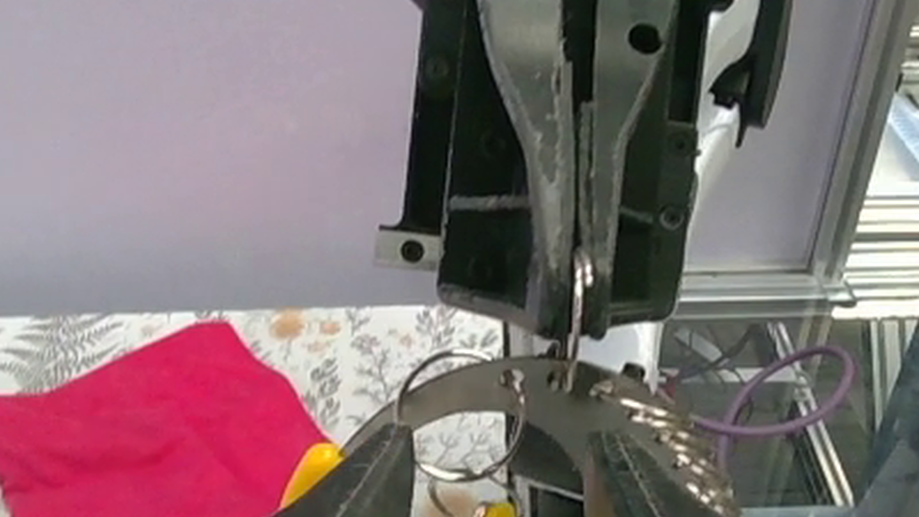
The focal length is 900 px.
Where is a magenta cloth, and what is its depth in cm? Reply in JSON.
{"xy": [134, 467], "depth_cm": 62.1}
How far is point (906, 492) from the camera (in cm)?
63.6
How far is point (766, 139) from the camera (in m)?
0.769
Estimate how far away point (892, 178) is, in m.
0.977
